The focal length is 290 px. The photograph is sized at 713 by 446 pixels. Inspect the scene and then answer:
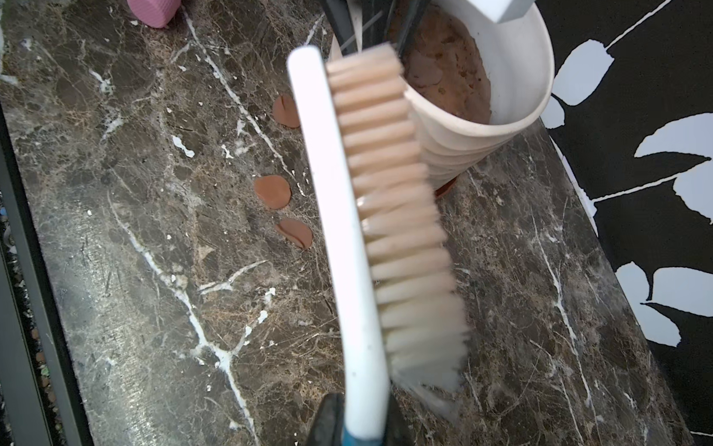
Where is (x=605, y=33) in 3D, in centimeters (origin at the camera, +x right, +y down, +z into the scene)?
(36.5, -25.8, 43.9)

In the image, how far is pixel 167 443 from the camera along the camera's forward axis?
248mm

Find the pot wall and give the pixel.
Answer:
(443, 152)

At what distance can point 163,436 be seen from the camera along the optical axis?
0.249m

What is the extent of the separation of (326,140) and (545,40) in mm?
293

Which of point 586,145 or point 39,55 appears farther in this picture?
point 586,145

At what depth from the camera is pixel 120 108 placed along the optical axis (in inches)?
12.29

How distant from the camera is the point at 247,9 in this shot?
394mm

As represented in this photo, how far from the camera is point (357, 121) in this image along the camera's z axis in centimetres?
7.5

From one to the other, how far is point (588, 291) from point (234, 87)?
587mm

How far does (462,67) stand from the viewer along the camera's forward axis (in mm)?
302

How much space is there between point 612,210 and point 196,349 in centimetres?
62.7

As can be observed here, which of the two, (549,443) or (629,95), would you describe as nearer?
(549,443)

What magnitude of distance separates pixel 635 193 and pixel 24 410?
0.758 meters

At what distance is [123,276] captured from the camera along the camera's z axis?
272 mm

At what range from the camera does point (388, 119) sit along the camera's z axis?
76 millimetres

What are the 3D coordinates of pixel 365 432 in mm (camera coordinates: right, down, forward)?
(2, 41, 59)

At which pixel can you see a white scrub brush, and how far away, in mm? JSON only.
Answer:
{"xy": [340, 223], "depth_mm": 66}

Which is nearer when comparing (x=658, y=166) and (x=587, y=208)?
(x=658, y=166)
